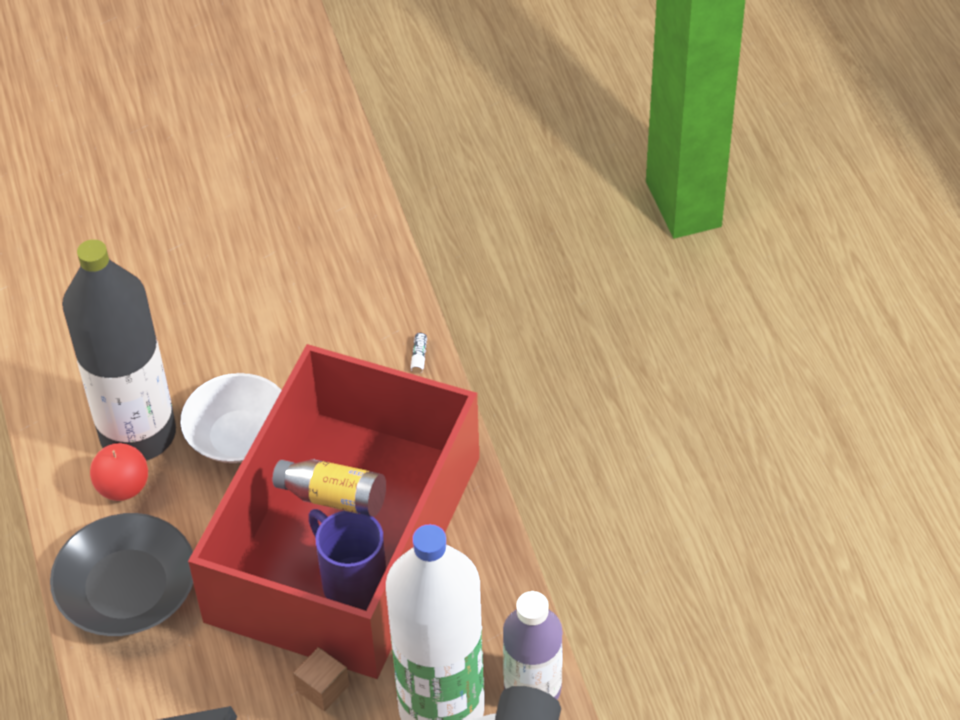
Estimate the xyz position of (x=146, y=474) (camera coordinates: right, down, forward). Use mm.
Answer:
(-366, 126, 2299)

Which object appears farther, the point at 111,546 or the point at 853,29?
the point at 853,29

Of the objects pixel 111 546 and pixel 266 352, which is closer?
pixel 111 546

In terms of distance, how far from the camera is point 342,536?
222.1 centimetres

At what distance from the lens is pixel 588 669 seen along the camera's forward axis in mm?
3037

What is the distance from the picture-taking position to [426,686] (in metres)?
2.032

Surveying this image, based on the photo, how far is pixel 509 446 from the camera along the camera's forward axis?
10.784 feet

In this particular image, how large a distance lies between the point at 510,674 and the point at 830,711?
101.8 cm

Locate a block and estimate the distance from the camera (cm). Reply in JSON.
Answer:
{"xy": [321, 679], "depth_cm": 212.7}

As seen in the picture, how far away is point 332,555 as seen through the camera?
2234 millimetres

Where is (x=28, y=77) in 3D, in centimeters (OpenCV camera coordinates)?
(-59.0, -36.9, 273.5)

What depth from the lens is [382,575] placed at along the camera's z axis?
219.9 centimetres

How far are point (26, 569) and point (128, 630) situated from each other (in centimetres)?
102.8

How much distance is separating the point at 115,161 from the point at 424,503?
740 millimetres

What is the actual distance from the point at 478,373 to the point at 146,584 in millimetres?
1209

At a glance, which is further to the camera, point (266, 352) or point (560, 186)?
point (560, 186)

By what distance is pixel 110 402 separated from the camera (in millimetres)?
2261

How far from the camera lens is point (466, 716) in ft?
6.875
